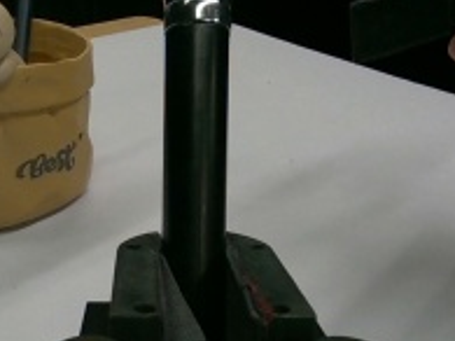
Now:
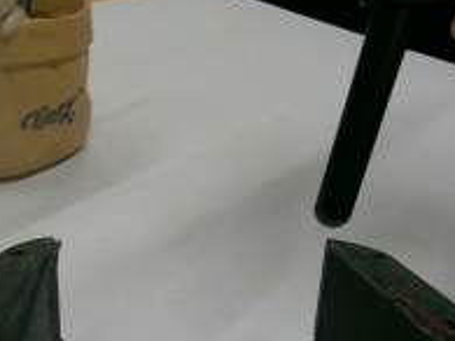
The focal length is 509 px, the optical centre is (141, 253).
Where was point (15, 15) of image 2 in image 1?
[9, 60]
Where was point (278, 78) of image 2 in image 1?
[287, 115]
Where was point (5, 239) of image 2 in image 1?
[1, 295]
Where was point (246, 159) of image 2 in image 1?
[256, 204]
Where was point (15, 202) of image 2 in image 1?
[10, 255]
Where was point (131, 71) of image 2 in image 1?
[135, 109]
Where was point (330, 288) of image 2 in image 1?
on the gripper
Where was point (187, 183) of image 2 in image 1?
hidden
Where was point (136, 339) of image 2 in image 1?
out of view
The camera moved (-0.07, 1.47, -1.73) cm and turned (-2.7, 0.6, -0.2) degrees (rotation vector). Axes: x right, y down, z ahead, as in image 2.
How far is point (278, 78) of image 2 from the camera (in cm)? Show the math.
Match in image 1: (287, 115)
Lens distortion: small
With the camera's turn undone = (287, 115) rotated by (2.7, -0.6, 0.2) degrees = (284, 90)
Shift in y = 90 - 78 = 12 px
Pixels from centre = 90 - 253 = -163 px
Depth = (focal length * move down - pixels from centre * move ahead) / shift = (509 * 1.47 - (-163) * (-1.73)) / 12 = (748.23 - 281.99) / 12 = 466.24 / 12 = 38.9 cm
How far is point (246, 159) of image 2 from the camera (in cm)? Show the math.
Match in image 1: (256, 204)
Lens distortion: small
With the camera's turn undone = (256, 204) rotated by (2.7, -0.6, 0.2) degrees = (251, 180)
Shift in y = 180 - 159 = 21 px
Pixels from centre = 180 - 253 = -73 px
Depth = (focal length * move down - pixels from centre * move ahead) / shift = (509 * 1.47 - (-73) * (-1.73)) / 21 = (748.23 - 126.29) / 21 = 621.94 / 21 = 29.6 cm
